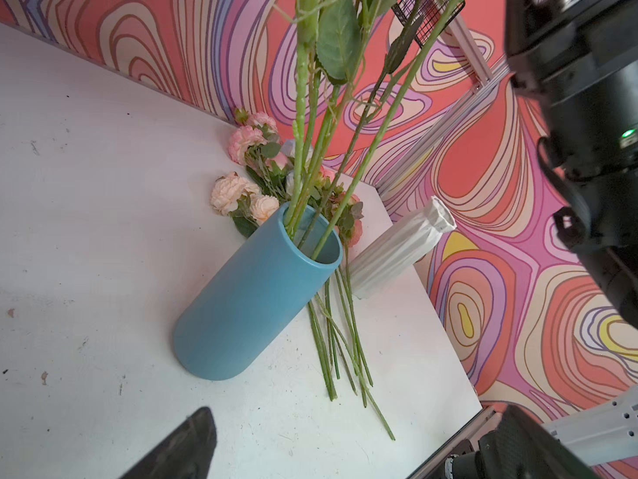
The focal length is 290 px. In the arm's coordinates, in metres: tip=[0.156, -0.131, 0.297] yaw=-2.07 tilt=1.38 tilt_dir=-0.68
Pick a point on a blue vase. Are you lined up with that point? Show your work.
Blue vase: pixel (268, 279)
Where the gripper would land if it went straight down: below the image
Gap right in the image ≈ 0.000 m
Gap up in the image ≈ 0.136 m
Image right, in the arm's axes = (cos(yaw), sin(yaw)) = (cos(-2.07), sin(-2.07)) = (-0.479, -0.878)
Image up, in the arm's axes = (-sin(yaw), cos(yaw)) = (0.878, -0.479)
Move = gap right * image right + gap up * image up = 0.000 * (-0.479, -0.878) + 0.136 * (0.878, -0.479) = (0.119, -0.065) m
New position = tip + move = (0.156, -0.131) + (0.119, -0.065) = (0.275, -0.196) m
Distance to move = sqrt(0.119^2 + (-0.065)^2) = 0.136 m
Lined up (within 0.02 m)? 0.136 >= 0.02, so no
